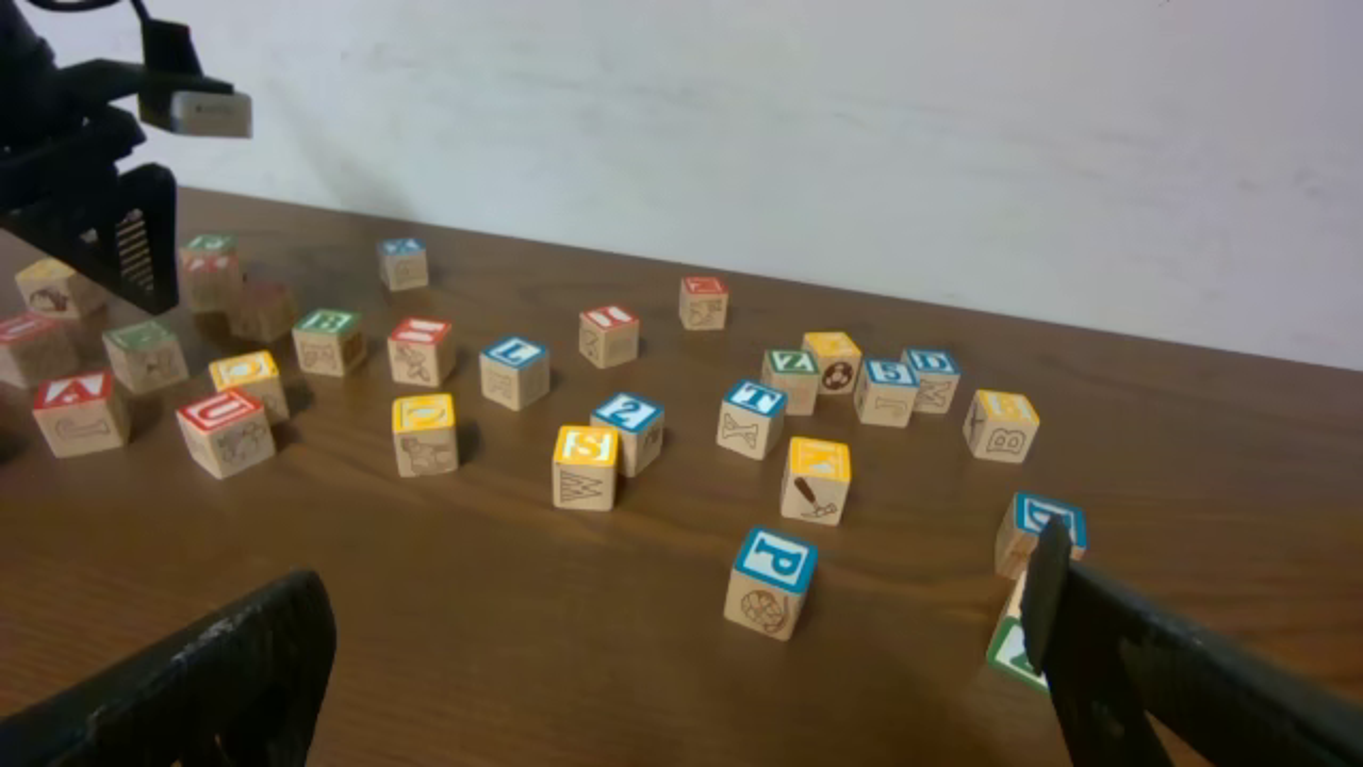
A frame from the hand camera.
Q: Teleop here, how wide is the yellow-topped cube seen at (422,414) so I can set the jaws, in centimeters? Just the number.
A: 2.9
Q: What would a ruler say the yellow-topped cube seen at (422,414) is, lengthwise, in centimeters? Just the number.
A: 4.1
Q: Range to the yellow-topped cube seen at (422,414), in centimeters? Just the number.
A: 35.4
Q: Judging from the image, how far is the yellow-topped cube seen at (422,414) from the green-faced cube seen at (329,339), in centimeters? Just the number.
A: 10.9
